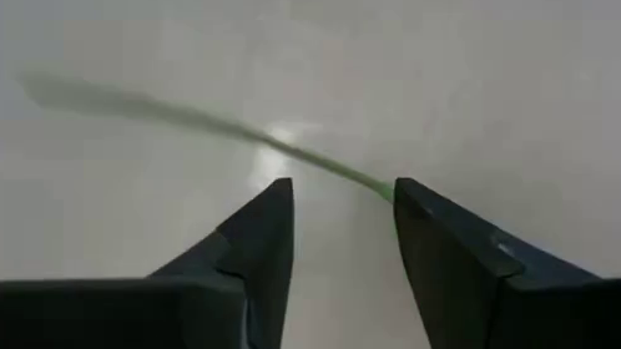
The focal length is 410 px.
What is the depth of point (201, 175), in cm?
18.9
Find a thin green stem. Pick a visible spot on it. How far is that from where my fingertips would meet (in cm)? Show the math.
Where the fingertips would meet: at (344, 198), depth ≈ 11.0 cm
Thin green stem: at (316, 160), depth ≈ 18.6 cm
Forward = object depth - fingertip depth = 18.6 - 11.0 = 7.6 cm
Right of the fingertips ≈ -0.6 cm
Down from the fingertips ≈ -0.4 cm
Distance = √(forward² + right² + down²) = √(7.6² + (-0.6)² + (-0.4)²) = 7.6 cm
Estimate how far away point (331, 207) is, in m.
0.18
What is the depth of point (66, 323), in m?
0.04
